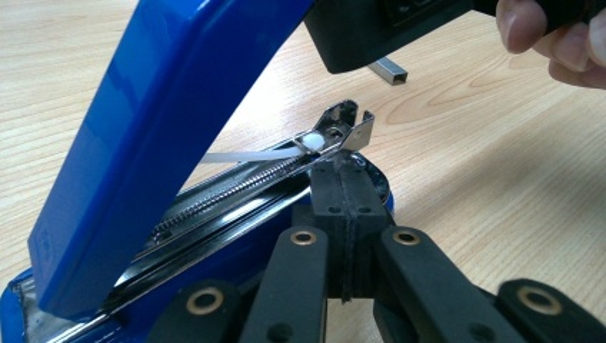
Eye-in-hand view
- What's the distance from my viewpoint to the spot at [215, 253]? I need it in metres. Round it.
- 0.08 m
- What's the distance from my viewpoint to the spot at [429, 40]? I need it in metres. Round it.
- 0.29 m
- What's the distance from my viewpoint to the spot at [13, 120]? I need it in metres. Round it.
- 0.17 m
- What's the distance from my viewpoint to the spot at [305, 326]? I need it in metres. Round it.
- 0.05 m
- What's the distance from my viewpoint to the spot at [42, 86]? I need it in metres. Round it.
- 0.20 m
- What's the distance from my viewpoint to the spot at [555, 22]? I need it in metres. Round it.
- 0.10 m
